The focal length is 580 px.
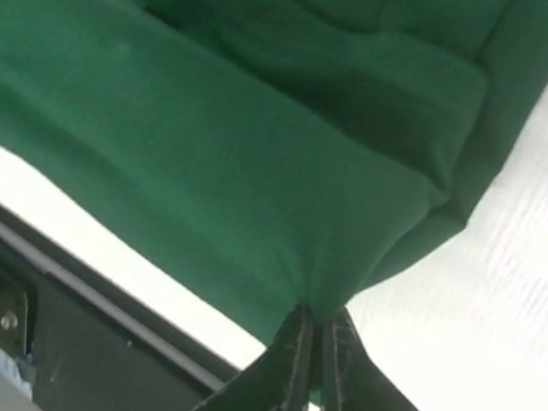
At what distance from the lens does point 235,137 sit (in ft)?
0.52

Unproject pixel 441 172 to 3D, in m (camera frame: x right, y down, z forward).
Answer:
(0.068, -0.012, 0.233)

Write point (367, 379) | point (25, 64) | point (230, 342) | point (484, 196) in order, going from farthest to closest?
point (230, 342) → point (484, 196) → point (25, 64) → point (367, 379)

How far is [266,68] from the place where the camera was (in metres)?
0.27

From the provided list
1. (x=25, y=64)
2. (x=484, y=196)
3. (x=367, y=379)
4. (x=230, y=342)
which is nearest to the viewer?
(x=367, y=379)

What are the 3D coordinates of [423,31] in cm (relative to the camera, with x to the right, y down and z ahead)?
(6.0, -7.0, 23.2)

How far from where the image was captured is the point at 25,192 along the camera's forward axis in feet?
1.40

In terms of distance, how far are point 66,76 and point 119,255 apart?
0.23m

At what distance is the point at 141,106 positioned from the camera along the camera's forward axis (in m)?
0.17

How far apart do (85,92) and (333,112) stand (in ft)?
0.36

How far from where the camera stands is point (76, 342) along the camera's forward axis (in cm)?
44.8

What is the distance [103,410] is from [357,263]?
386 mm

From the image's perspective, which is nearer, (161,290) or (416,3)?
(416,3)

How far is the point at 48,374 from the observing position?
48.4 centimetres

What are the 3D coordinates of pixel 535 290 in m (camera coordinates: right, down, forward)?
(0.119, 0.040, 0.253)

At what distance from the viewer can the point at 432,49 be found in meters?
0.23

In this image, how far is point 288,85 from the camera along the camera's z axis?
26.3cm

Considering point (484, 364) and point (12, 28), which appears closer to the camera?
point (12, 28)

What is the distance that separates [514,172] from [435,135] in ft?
0.15

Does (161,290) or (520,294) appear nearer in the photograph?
(520,294)

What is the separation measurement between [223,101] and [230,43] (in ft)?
0.43

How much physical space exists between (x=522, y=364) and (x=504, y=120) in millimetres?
120

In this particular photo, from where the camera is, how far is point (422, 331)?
289 millimetres
